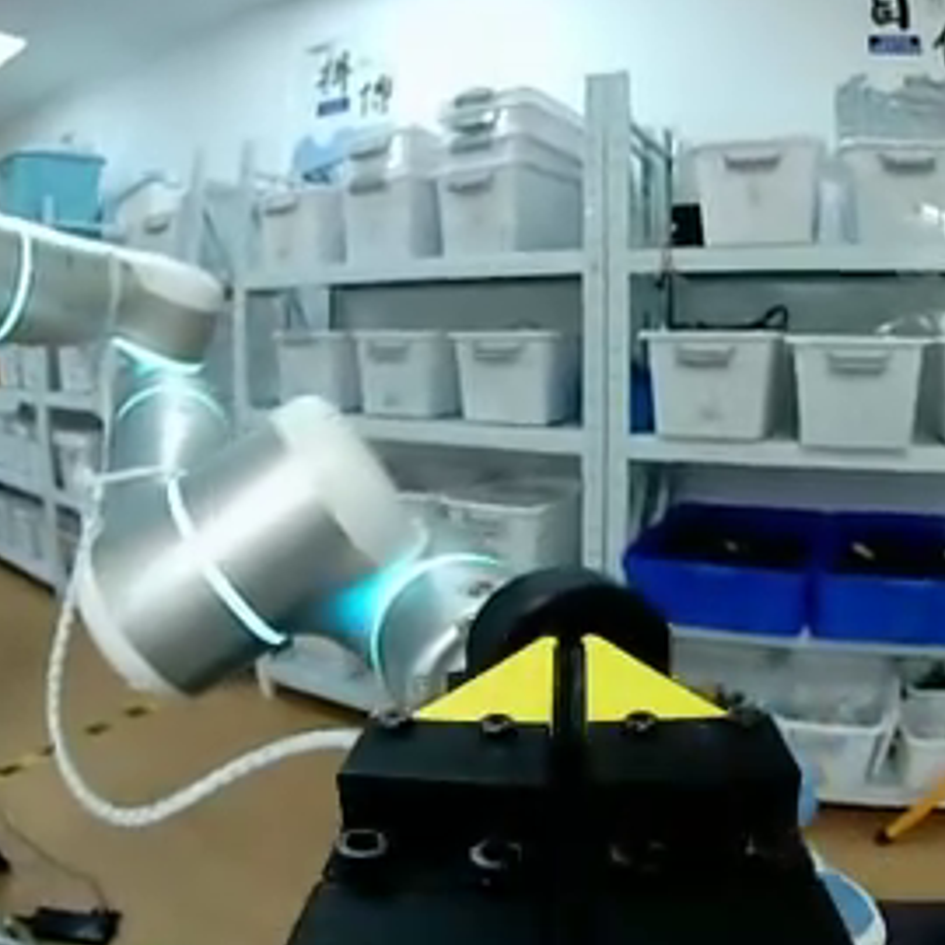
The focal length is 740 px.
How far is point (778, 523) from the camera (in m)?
1.983
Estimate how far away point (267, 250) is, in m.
2.089
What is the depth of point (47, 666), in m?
2.059
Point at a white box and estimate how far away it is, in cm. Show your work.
Location: (712, 372)
Edge pixels: (656, 385), (775, 385)
Size in pixels = 775 - 656 = 119 px
Actual size ~ 25.4 cm
Depth = focal length * actual size / size in pixels = 740 * 25.4 / 119 = 157.9 cm
